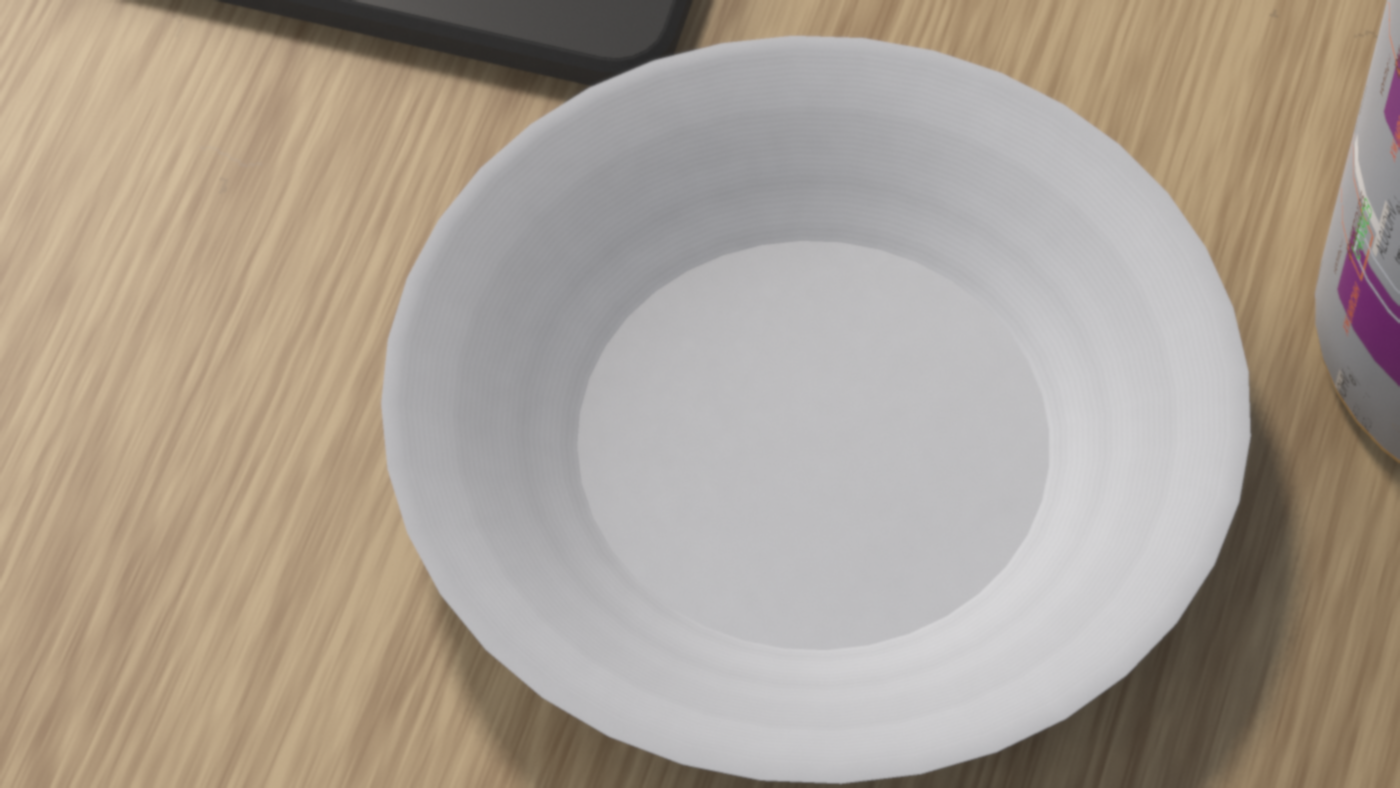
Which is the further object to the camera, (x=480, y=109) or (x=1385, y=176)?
(x=480, y=109)

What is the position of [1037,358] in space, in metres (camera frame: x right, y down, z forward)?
(0.056, -0.006, 0.626)

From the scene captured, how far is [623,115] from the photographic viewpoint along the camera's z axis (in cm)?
63.5

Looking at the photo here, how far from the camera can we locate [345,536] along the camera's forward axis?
2.017 ft

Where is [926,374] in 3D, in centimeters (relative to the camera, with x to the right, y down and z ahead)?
(3.8, -0.3, 62.5)

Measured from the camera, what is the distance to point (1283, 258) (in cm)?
64.1

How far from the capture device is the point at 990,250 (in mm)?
633

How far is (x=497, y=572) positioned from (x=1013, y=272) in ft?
0.345

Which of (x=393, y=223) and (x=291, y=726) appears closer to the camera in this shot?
(x=291, y=726)

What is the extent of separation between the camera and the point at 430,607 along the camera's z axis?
1.994 feet

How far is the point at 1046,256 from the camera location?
629 mm

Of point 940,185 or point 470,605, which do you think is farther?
point 940,185

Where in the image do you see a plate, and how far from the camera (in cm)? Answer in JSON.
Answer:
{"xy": [816, 409], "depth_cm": 62.2}

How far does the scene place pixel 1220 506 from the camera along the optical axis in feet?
1.945

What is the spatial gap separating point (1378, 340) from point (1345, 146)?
0.065m

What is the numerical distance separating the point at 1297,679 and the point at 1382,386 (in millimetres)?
49

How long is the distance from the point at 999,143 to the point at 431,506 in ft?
0.386

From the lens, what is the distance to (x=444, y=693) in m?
0.600
